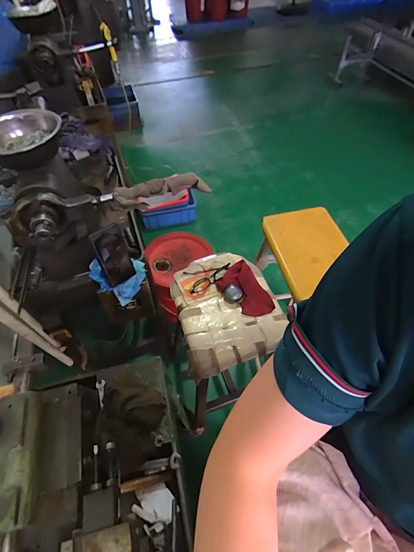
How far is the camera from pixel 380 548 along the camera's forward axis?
1.238 ft

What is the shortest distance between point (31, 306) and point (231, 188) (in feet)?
5.348

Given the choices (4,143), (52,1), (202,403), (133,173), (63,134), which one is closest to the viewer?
(4,143)

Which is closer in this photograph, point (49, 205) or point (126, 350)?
point (49, 205)

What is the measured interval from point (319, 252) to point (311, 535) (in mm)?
615

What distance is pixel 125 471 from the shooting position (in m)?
0.533

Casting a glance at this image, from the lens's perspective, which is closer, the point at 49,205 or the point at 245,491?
the point at 245,491

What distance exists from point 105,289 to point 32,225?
22.1 cm

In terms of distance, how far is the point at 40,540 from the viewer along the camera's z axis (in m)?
0.402

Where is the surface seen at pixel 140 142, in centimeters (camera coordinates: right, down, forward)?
(-60.6, -121.8, 266.5)

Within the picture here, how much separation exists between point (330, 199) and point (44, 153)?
2.067m

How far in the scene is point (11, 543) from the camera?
32.2cm

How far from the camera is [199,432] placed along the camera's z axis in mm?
1163

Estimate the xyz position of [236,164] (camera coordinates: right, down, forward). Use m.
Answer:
(0.234, -0.875, 2.294)

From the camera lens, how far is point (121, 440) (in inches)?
20.93

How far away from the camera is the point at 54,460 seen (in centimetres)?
43.0

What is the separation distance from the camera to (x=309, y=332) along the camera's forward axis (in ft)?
0.705

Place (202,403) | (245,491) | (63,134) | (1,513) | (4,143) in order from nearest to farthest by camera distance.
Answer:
(245,491) → (1,513) → (4,143) → (63,134) → (202,403)

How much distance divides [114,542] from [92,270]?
0.579m

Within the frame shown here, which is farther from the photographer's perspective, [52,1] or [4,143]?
[52,1]

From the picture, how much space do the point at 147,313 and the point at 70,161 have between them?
1.621ft

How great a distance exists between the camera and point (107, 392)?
587 mm

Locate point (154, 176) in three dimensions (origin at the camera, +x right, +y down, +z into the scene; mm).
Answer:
(-401, -769, 2243)
